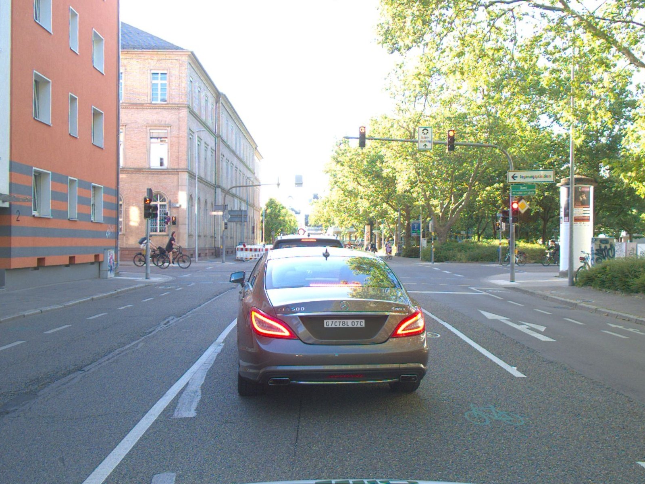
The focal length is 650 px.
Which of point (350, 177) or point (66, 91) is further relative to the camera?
point (350, 177)

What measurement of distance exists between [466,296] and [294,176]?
98.0 ft

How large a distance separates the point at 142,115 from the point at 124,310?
1257 inches

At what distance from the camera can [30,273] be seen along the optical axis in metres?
19.5

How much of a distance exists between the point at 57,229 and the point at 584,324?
1604cm

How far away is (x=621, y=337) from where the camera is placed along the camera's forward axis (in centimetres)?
1113

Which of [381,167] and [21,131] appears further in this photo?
[381,167]

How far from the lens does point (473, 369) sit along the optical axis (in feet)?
25.7

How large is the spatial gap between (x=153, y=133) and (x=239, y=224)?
29356mm

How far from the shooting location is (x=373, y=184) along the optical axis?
225ft

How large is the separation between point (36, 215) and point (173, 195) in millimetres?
25042

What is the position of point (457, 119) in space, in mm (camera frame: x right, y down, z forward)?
(9368, -8061, 44915)

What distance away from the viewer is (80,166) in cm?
2309

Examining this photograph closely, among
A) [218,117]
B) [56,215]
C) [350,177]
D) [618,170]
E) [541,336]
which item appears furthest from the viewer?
[350,177]

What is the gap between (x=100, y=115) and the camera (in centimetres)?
2553

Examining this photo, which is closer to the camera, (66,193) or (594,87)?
(594,87)

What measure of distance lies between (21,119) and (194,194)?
28.4 m

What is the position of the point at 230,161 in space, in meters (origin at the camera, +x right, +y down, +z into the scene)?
(-8.95, -7.47, 63.45)

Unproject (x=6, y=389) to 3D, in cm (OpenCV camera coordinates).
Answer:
(-334, 149, 694)

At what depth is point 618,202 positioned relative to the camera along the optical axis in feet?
167

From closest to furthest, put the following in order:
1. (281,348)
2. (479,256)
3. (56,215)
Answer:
1. (281,348)
2. (56,215)
3. (479,256)

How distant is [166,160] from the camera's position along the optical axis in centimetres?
4479

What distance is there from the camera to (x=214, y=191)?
56157 mm
